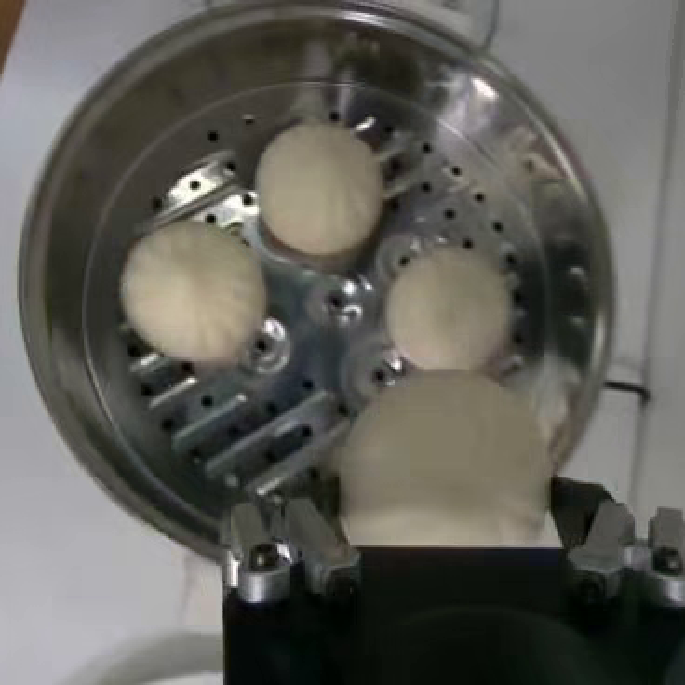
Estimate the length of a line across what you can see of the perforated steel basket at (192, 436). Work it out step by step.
Real size ≈ 28.7 cm
Opposite edges: (25, 330), (587, 184)
Apparent size = √((587 − 25)² + (330 − 184)²) = 581 px
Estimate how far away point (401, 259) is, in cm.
37.6
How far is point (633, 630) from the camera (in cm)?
14.1
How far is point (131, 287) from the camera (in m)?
0.313
